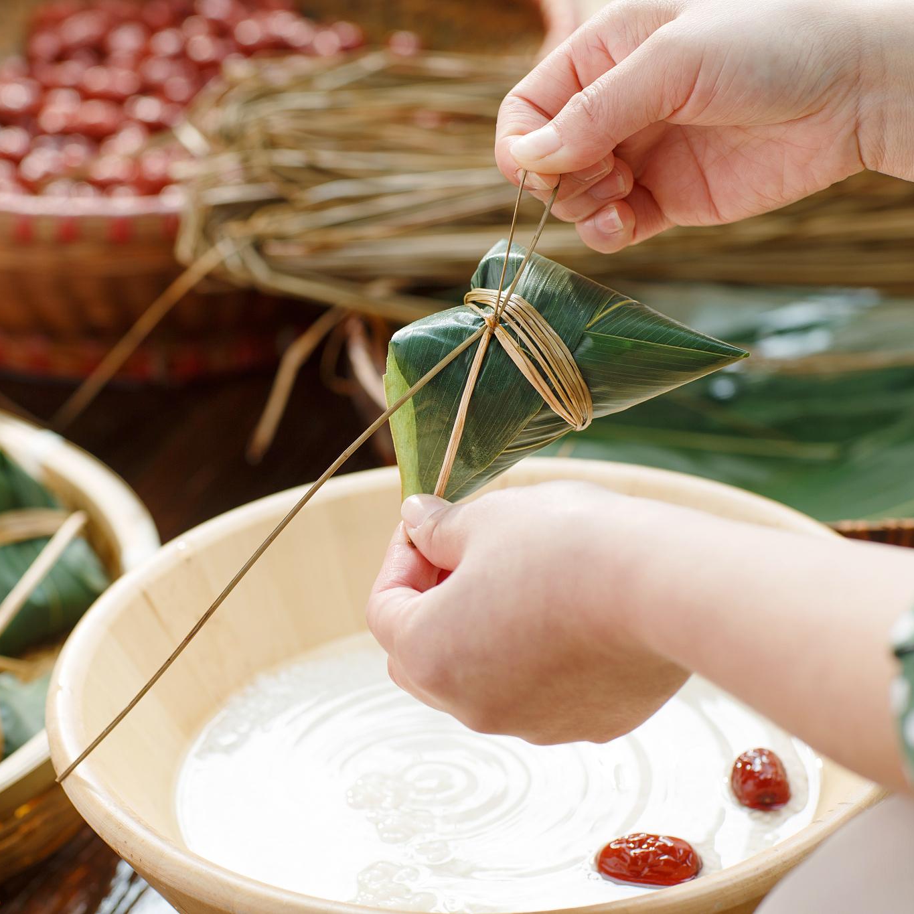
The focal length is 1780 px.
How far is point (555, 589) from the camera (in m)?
0.402
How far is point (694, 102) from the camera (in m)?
0.495
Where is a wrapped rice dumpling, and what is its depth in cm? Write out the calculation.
Location: (505, 390)
Opposite edges: (390, 420), (733, 345)
Size in the image = √((733 - 390)² + (420 - 345)²) = 351 px
Real size ≈ 9.2 cm
Distance = focal length · real size / size in the image = 1780 · 9.2 / 351 = 46.7 cm
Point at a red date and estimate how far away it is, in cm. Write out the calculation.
Location: (648, 860)
Opposite edges: (596, 858), (699, 862)
Size in the image = √((699 - 596)² + (862 - 858)²) = 103 px
Real size ≈ 2.7 cm
Distance = focal length · real size / size in the image = 1780 · 2.7 / 103 = 46.7 cm
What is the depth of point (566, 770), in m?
0.518
